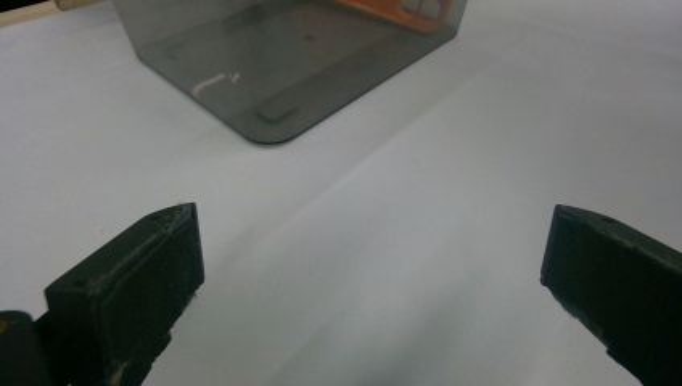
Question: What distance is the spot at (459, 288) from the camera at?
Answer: approx. 154 millimetres

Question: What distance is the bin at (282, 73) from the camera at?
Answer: approx. 187 millimetres

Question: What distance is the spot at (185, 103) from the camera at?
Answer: approx. 228 millimetres

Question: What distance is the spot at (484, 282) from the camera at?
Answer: approx. 156 millimetres

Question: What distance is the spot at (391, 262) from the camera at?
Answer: approx. 161 millimetres

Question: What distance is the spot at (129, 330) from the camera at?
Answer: approx. 62 millimetres

